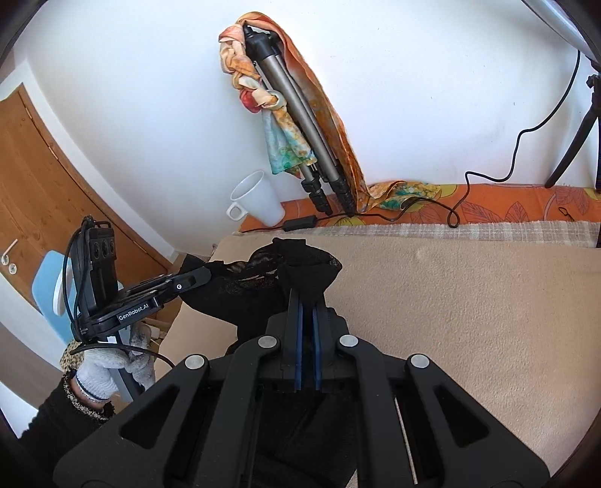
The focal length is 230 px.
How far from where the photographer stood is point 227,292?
0.190 metres

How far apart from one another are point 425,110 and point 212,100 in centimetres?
35.2

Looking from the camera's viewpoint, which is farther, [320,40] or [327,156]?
[327,156]

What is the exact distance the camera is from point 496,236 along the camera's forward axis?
0.205 m

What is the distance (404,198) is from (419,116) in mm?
118

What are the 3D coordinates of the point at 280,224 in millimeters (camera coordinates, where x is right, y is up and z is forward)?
(-42, 25, 471)

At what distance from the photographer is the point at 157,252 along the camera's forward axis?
1.418 metres

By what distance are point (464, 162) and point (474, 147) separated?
29mm

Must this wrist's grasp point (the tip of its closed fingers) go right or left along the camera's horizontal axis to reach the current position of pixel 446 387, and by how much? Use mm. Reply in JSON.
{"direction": "right", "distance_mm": 43}

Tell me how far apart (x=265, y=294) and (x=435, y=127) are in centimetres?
28.5

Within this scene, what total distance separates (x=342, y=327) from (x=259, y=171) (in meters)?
0.418

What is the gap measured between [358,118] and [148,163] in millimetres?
709

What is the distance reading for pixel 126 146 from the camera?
61.2 centimetres

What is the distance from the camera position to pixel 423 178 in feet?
1.031

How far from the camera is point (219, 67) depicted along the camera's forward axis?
0.282m

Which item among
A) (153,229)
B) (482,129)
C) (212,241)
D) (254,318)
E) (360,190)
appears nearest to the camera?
(254,318)

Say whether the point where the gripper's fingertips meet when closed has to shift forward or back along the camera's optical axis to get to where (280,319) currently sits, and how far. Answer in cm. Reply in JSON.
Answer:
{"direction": "back", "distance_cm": 3.4}

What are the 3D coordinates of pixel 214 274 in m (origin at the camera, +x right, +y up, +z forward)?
(-0.086, -0.037, 0.214)

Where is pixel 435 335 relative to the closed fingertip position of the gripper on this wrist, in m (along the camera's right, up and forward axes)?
(0.129, -0.060, 0.054)

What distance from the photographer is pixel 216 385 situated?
0.200 ft

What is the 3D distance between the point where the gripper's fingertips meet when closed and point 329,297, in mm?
160

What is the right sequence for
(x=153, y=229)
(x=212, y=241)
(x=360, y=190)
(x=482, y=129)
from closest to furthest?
(x=482, y=129)
(x=360, y=190)
(x=212, y=241)
(x=153, y=229)

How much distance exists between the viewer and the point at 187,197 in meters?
0.727

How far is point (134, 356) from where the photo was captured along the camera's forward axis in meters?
0.188

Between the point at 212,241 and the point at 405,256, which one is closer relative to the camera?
the point at 405,256

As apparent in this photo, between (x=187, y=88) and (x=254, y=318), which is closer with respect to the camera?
(x=254, y=318)

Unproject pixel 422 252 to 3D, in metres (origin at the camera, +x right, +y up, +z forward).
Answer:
(0.145, -0.020, 0.251)
